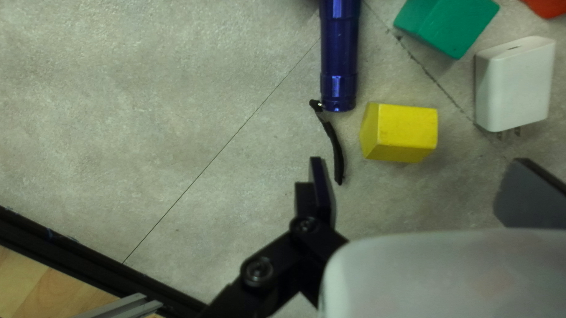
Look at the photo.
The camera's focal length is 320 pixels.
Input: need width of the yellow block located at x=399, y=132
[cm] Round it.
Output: 5
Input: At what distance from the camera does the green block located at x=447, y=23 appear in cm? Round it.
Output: 17
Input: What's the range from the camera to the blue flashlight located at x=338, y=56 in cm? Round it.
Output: 19
